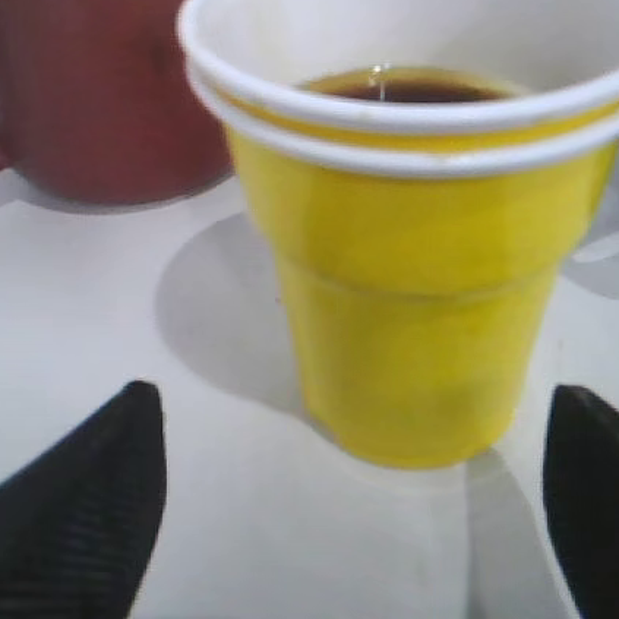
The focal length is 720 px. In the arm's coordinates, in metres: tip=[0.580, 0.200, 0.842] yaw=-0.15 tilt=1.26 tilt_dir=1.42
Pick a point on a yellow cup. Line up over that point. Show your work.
Yellow cup: at (429, 253)
Spot straight below the gripper: (350, 456)
Gap right in the picture ≈ 0.011 m
Gap up in the picture ≈ 0.002 m
Picture right, in the arm's axes = (cos(yaw), sin(yaw)) = (cos(-0.15), sin(-0.15)) = (0.989, -0.149)
Picture up, in the arm's axes = (-sin(yaw), cos(yaw)) = (0.149, 0.989)
Move = gap right × picture right + gap up × picture up = 0.011 × (0.989, -0.149) + 0.002 × (0.149, 0.989) = (0.011, 0.000) m
Goal = tip + move = (0.580, 0.200) + (0.011, 0.000) = (0.591, 0.200) m
Length of the move = √(0.011² + 0.000²) = 0.011 m
Lined up before moving (within 0.02 m)? 0.011 < 0.02, so yes
